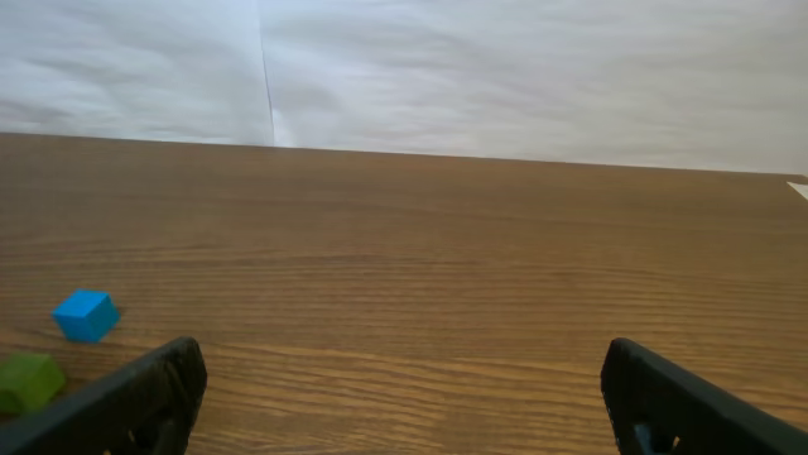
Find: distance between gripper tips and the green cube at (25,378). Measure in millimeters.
Measured at the fingertips, my distance to the green cube at (25,378) is 283 millimeters.
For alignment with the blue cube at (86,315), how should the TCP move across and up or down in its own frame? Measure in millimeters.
To center the blue cube at (86,315) on the tool axis, the gripper moves 237 millimeters left and 124 millimeters down.
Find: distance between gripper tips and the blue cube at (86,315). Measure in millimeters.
Measured at the fingertips, my distance to the blue cube at (86,315) is 312 millimeters.
